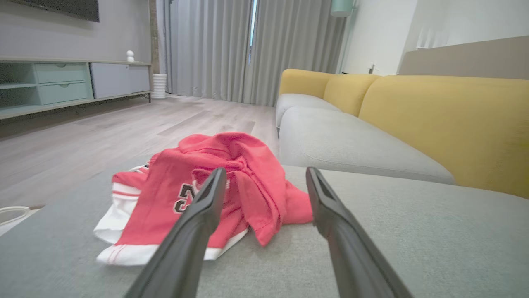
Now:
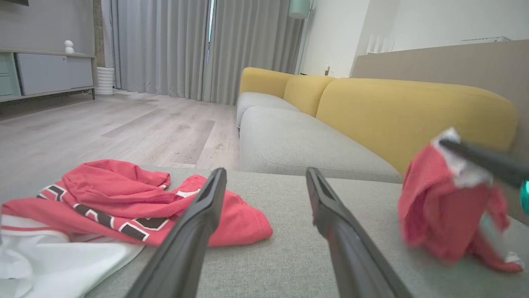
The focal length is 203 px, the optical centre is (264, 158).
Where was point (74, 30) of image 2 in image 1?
[134, 41]
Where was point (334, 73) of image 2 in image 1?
[379, 71]
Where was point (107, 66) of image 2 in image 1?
[161, 72]
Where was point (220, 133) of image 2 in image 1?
[260, 133]
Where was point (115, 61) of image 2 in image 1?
[167, 67]
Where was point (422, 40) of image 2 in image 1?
[481, 32]
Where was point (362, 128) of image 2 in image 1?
[410, 128]
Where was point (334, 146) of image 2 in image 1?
[379, 145]
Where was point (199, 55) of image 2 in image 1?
[241, 59]
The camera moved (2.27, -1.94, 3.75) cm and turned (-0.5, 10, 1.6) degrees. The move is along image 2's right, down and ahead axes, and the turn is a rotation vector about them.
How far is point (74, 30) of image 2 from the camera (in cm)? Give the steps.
In image 1: (134, 41)
Lens distortion: too large to triangulate
Estimated depth ~ 224.2 cm
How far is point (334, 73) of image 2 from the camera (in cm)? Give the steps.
In image 1: (379, 71)
Lens distortion: small
Corrected for the turn = (379, 71) rotated by (0.5, -10, -1.6) degrees = (334, 73)
Shift in x = 334 - 334 = 0 px, too small to triangulate
Estimated depth ~ 208.2 cm
